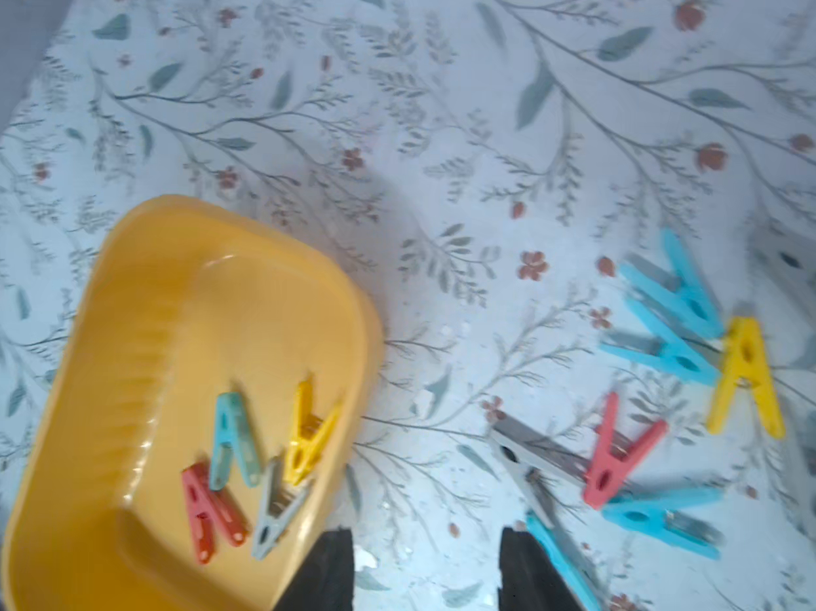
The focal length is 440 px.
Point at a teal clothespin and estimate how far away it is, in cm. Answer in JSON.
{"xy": [645, 514], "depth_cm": 22.2}
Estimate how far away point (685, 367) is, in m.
0.224
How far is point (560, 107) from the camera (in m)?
0.252
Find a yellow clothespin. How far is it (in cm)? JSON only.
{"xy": [746, 363], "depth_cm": 21.6}
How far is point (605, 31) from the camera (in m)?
0.248
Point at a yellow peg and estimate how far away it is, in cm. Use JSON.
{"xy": [309, 432], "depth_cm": 26.7}
